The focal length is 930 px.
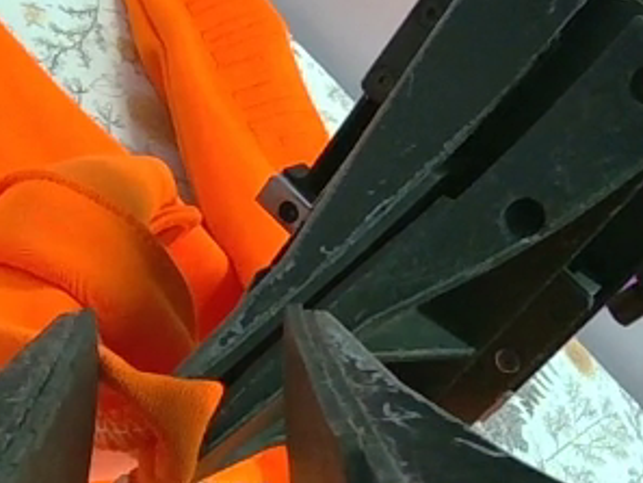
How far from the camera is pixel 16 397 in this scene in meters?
0.099

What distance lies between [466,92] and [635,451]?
0.618m

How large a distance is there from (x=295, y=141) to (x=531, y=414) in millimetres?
246

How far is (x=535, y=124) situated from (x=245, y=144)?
32.1cm

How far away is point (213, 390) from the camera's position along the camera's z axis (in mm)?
161

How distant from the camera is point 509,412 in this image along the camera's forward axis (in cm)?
63.1

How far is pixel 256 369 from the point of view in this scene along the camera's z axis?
168mm

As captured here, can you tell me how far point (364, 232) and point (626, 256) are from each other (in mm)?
66

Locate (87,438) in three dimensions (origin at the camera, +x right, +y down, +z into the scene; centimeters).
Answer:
(-3.3, 2.8, 12.8)

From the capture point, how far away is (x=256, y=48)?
0.624 metres

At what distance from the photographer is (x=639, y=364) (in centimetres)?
79.9

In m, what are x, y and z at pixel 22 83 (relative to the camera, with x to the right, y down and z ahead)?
(-0.140, -0.074, 0.419)

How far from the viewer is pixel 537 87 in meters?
0.185

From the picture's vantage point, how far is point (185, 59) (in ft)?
1.730

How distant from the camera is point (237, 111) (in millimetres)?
591

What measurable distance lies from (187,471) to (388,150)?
7.1 cm

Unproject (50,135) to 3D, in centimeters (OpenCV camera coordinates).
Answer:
(-12.8, -5.0, 42.4)
